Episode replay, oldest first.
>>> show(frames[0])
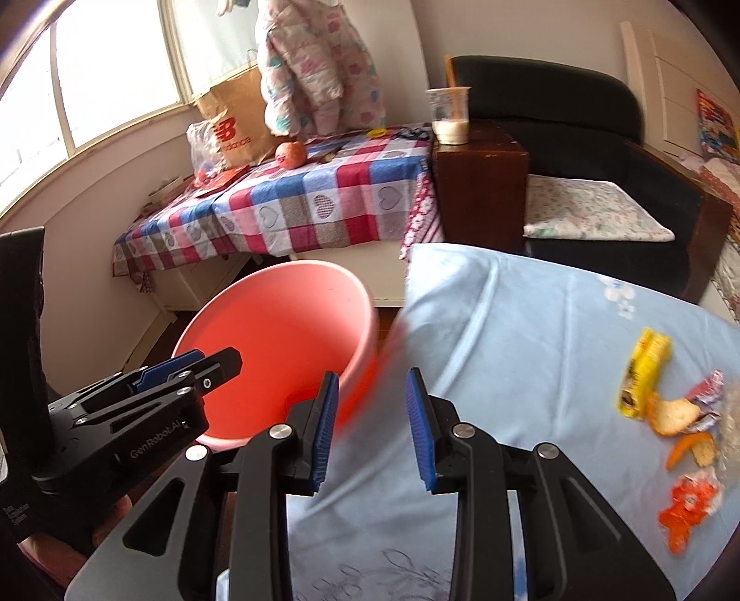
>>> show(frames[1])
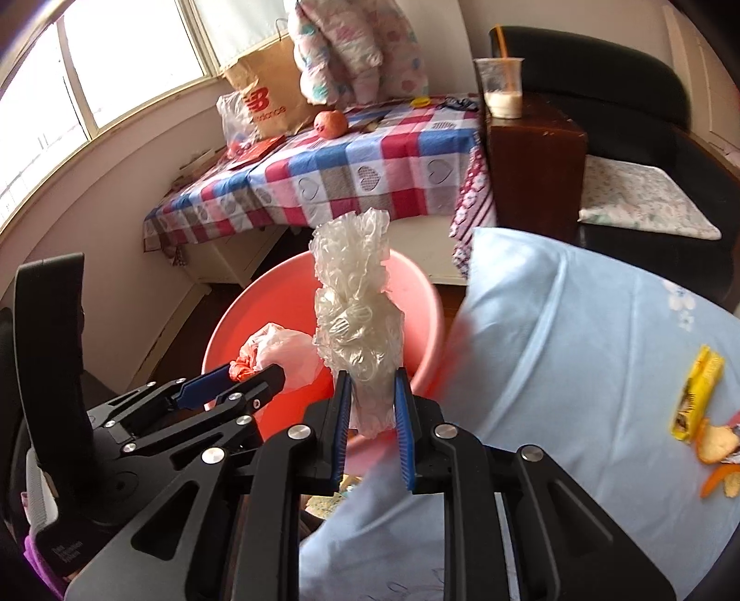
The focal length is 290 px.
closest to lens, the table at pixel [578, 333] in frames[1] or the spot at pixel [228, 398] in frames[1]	the spot at pixel [228, 398] in frames[1]
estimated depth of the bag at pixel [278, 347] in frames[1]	17.8 centimetres
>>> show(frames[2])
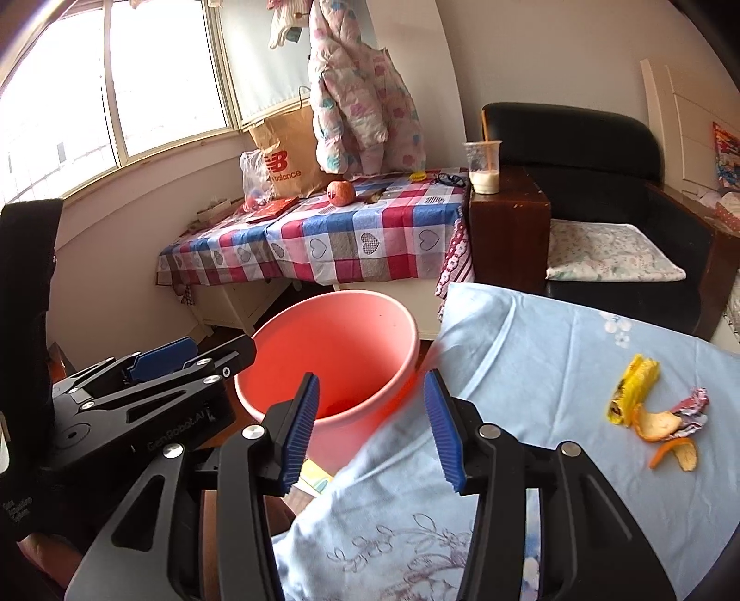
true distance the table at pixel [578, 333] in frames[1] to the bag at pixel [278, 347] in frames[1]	23.7 centimetres
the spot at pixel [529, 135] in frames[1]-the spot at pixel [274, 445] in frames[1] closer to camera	the spot at pixel [274, 445] in frames[1]
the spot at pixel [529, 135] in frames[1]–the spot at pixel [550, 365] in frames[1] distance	39.2 centimetres
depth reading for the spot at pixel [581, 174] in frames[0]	71.6 centimetres
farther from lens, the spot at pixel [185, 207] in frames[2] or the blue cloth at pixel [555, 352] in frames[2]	the spot at pixel [185, 207] in frames[2]
